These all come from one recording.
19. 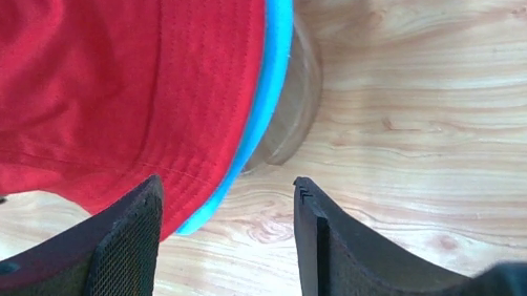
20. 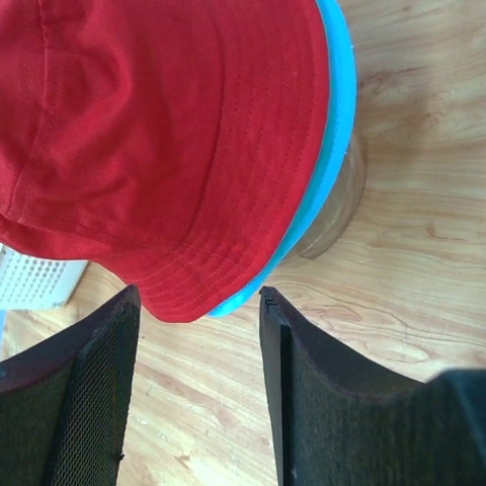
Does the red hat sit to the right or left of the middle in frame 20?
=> left
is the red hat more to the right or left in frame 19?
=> left
